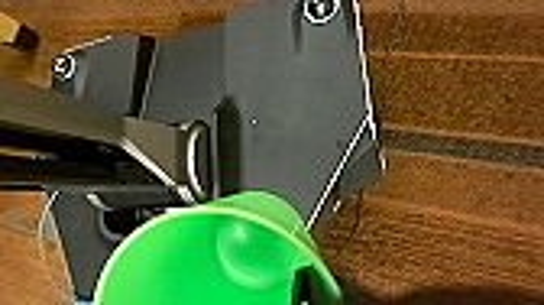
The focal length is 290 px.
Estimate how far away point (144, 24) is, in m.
0.942
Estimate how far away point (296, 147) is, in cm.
42.2
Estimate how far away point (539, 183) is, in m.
0.594
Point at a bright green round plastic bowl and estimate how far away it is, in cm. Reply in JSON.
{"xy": [218, 251], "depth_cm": 17.9}
